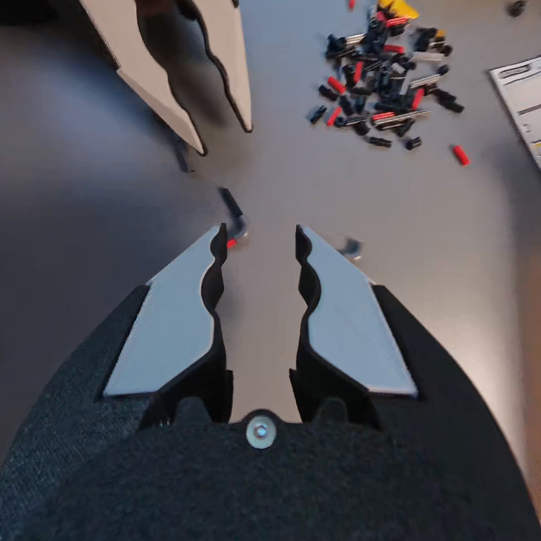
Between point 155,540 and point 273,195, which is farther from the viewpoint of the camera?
point 273,195

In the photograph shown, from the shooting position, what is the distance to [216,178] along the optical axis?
0.20 m

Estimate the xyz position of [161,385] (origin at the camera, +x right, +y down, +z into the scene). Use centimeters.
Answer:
(-2.5, 2.6, 6.5)

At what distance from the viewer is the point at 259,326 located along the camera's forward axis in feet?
0.64

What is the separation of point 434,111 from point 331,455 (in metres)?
0.25

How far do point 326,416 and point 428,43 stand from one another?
276 mm

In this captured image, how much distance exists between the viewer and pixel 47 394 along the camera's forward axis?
62 millimetres

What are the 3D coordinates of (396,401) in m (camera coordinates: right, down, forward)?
(0.028, 0.029, 0.063)

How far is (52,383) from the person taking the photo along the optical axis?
64mm

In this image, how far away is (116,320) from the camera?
0.08 m

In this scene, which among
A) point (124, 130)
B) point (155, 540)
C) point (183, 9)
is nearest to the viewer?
point (155, 540)

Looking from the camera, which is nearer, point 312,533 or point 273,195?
point 312,533

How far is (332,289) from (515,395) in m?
0.19

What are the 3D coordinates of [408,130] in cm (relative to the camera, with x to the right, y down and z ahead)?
(10.5, -10.7, 20.5)

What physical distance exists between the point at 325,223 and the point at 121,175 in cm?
15.7

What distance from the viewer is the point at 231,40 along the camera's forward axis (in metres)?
0.15

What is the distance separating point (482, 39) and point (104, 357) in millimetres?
334

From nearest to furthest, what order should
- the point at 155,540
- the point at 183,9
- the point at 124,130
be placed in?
the point at 155,540 → the point at 183,9 → the point at 124,130

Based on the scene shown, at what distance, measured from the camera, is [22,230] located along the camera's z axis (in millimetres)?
196

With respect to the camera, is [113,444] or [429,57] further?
[429,57]

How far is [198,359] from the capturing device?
0.230 ft

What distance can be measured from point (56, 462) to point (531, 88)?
33.8 cm

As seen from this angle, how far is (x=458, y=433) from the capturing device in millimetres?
58
